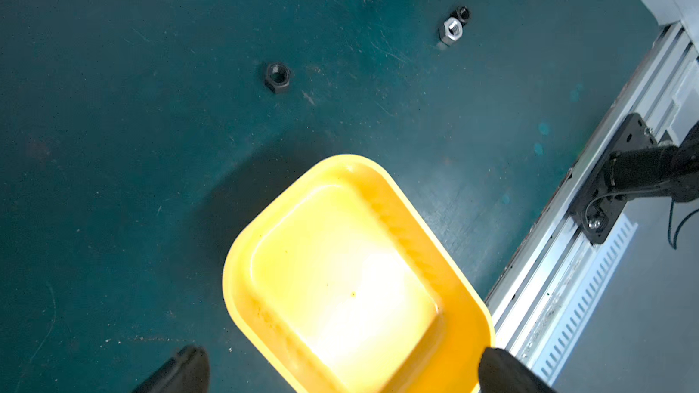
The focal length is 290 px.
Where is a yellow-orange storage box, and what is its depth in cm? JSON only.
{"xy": [337, 286], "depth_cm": 29.4}
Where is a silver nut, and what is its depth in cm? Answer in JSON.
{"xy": [452, 31], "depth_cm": 34.2}
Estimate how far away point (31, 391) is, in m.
0.224
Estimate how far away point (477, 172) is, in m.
0.352
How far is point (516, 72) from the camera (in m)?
0.374
